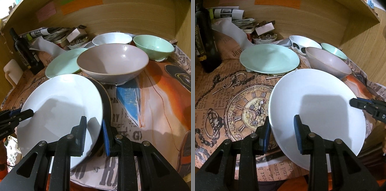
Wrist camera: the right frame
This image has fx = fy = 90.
If I'm looking through this camera, how far away is the spot at (263, 114)? Answer: approximately 0.144 m
Which of the white plate near (318, 111) and the box near (264, 27) is at the greater distance from the camera? Answer: the box
Find the depth of the spot at (242, 102). Answer: approximately 0.151 m
What is the distance between the camera and the mint bowl near (334, 49)? Answer: approximately 0.404 m
How do the spot at (216, 90) and the mint plate near (269, 58) compare, which is closer to the camera? Answer: the spot at (216, 90)
i need the depth for the spot at (243, 37) Answer: approximately 0.230 m
Which one is more distant from the lens: the spot at (206, 76) or the grey-pink bowl near (327, 61)? Answer: the grey-pink bowl near (327, 61)
Would you say the spot at (214, 146) sits under 0.05 m away from the camera? Return a boolean. Answer: false
